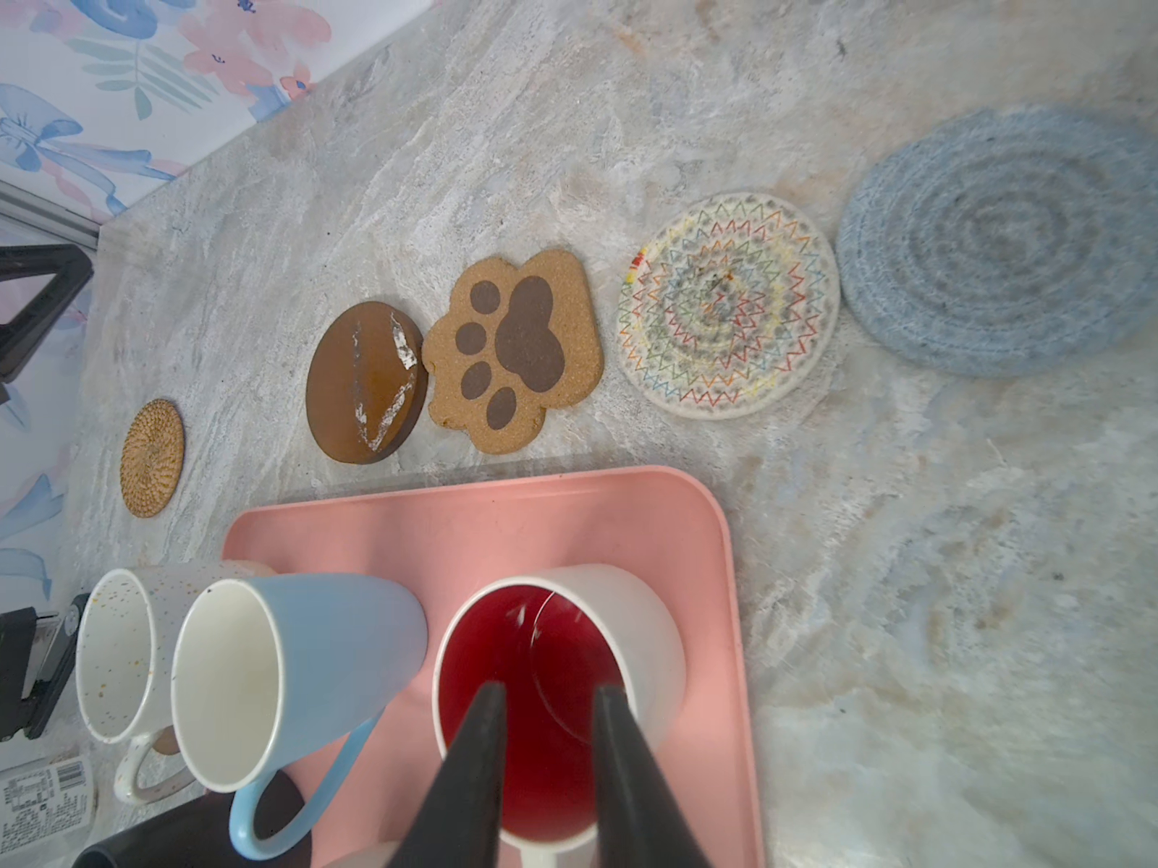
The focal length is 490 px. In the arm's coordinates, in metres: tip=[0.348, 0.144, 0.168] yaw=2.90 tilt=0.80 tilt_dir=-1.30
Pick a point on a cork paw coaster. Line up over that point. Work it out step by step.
Cork paw coaster: pixel (514, 359)
Spot straight below the gripper: (704, 617)
Offset right in the picture ≈ -0.105 m
Offset up in the picture ≈ 0.134 m
Picture right, in the arm's axes = (cos(yaw), sin(yaw)) = (cos(2.90), sin(2.90)) = (-0.971, 0.239)
Picture up, in the arm's axes = (-sin(yaw), cos(yaw)) = (-0.239, -0.971)
Move = offset right × picture right + offset up × picture up = -0.105 × (-0.971, 0.239) + 0.134 × (-0.239, -0.971) = (0.070, -0.155) m
Target = tip + move = (0.348, 0.144) + (0.070, -0.155) = (0.418, -0.011) m
Distance to move = √(0.070² + (-0.155)²) = 0.170 m
Lined up already (within 0.02 m)? 0.170 ≥ 0.02, so no
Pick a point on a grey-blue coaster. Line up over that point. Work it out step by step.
Grey-blue coaster: pixel (1012, 239)
Spot straight below the gripper: (704, 617)
Offset right in the picture ≈ 0.129 m
Offset up in the picture ≈ 0.141 m
Picture right, in the arm's axes = (cos(yaw), sin(yaw)) = (cos(2.90), sin(2.90)) = (-0.971, 0.239)
Picture up, in the arm's axes = (-sin(yaw), cos(yaw)) = (-0.239, -0.971)
Move = offset right × picture right + offset up × picture up = 0.129 × (-0.971, 0.239) + 0.141 × (-0.239, -0.971) = (-0.159, -0.106) m
Target = tip + move = (0.348, 0.144) + (-0.159, -0.106) = (0.189, 0.038) m
Distance to move = √((-0.159)² + (-0.106)²) = 0.191 m
Lined up already (within 0.02 m)? 0.191 ≥ 0.02, so no
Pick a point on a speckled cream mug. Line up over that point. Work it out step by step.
Speckled cream mug: pixel (114, 622)
Spot straight below the gripper: (704, 617)
Offset right in the picture ≈ -0.354 m
Offset up in the picture ≈ -0.017 m
Picture right, in the arm's axes = (cos(yaw), sin(yaw)) = (cos(2.90), sin(2.90)) = (-0.971, 0.239)
Picture up, in the arm's axes = (-sin(yaw), cos(yaw)) = (-0.239, -0.971)
Move = offset right × picture right + offset up × picture up = -0.354 × (-0.971, 0.239) + (-0.017) × (-0.239, -0.971) = (0.348, -0.068) m
Target = tip + move = (0.348, 0.144) + (0.348, -0.068) = (0.696, 0.076) m
Distance to move = √(0.348² + (-0.068)²) = 0.355 m
Lined up already (within 0.02 m)? 0.355 ≥ 0.02, so no
